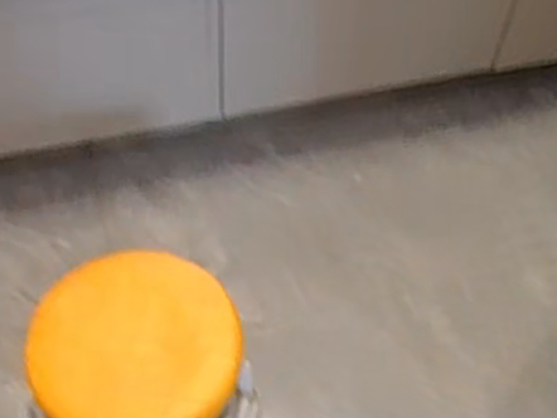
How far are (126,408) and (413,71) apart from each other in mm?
753

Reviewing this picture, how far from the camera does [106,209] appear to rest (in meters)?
1.319

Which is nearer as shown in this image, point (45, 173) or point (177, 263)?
point (177, 263)

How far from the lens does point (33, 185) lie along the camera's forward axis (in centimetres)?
130.7

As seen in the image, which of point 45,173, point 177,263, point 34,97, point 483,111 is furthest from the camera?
point 483,111

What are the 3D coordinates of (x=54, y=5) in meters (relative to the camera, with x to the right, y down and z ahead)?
(-0.293, -0.266, 1.098)

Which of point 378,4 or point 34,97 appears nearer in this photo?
point 34,97

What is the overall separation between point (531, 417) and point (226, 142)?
63.6 cm

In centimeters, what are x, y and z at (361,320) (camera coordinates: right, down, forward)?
(11.9, 16.1, 120.8)

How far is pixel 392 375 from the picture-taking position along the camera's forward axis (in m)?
1.157

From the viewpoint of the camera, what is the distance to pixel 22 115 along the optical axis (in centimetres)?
121.5

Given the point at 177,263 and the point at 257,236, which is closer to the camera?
the point at 177,263

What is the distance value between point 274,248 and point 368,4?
1.355 ft

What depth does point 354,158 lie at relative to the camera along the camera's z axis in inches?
53.57

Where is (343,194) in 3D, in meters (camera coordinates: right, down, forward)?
(0.101, -0.022, 1.322)

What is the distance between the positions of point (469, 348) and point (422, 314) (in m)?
0.079

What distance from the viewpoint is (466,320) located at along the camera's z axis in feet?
3.974

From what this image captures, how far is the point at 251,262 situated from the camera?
1273mm

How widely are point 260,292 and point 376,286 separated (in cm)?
17.1

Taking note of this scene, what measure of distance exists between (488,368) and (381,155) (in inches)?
14.86

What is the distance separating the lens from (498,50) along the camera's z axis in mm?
1377

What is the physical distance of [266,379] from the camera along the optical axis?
3.838 ft

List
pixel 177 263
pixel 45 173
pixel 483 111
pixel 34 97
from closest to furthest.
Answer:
pixel 177 263 < pixel 34 97 < pixel 45 173 < pixel 483 111
